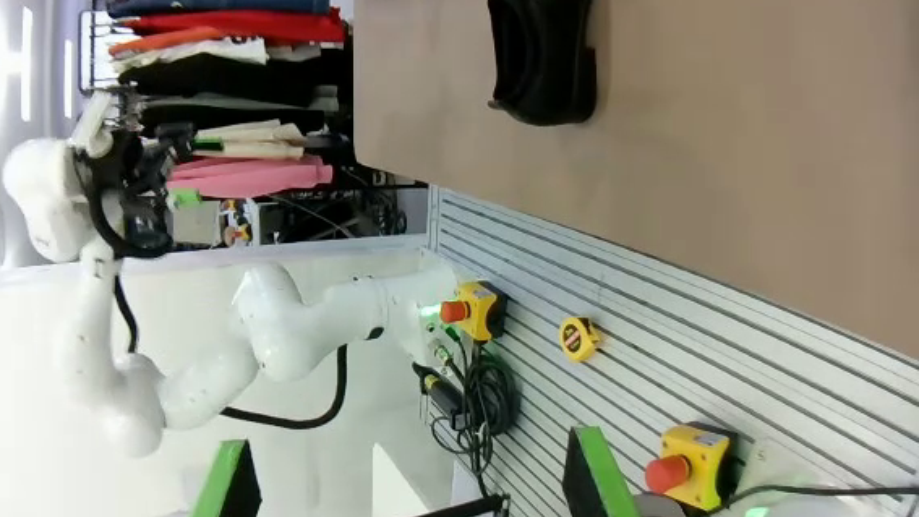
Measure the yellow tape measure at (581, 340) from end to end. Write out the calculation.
Real size ~ 6.1 cm
Endpoints: (581, 318), (581, 362)
Size in pixels = 362 - 318 = 44 px
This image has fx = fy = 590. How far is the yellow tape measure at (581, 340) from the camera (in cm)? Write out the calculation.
Depth = focal length * real size / size in pixels = 590 * 6.1 / 44 = 81.8 cm
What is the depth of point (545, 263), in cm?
86.8
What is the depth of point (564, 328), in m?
0.805
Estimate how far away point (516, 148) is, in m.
0.675
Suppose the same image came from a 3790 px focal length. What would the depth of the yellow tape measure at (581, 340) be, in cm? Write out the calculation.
Depth = focal length * real size / size in pixels = 3790 * 6.1 / 44 = 525.4 cm
